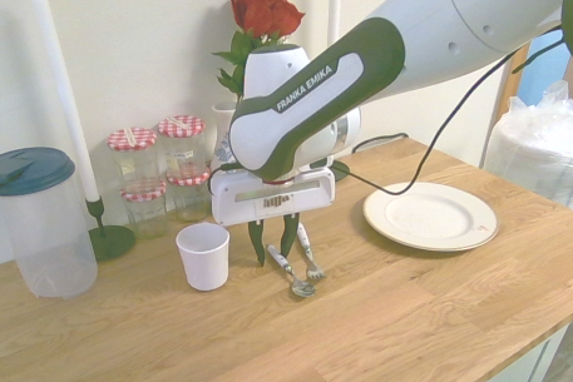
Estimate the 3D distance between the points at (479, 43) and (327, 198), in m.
0.403
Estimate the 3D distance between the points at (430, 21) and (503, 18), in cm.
5.8
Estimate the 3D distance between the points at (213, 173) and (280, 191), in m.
0.109
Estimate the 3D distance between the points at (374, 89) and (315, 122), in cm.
7.2
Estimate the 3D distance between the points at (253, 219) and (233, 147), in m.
0.205
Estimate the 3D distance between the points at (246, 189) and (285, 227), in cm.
11.6
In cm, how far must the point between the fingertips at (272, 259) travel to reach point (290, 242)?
4.8
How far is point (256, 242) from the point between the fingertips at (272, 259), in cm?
6.2
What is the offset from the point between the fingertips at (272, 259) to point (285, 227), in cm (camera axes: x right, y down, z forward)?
2.1, -5.4, -3.3
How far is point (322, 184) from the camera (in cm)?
78.3
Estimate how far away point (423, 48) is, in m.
0.430
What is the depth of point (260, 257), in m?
0.830
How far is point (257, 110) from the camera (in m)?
0.548
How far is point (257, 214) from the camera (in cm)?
77.0
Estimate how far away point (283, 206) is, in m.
0.779
